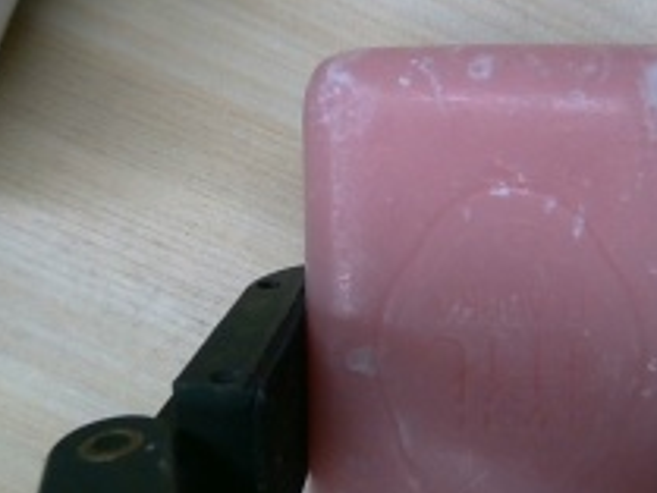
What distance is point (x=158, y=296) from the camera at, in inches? 6.4 in
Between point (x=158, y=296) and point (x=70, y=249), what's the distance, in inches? 0.9 in
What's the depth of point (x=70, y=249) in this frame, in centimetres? 16.7 cm
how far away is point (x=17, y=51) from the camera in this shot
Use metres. 0.167 m
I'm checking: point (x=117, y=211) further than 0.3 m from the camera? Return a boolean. false
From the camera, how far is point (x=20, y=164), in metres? 0.169 m
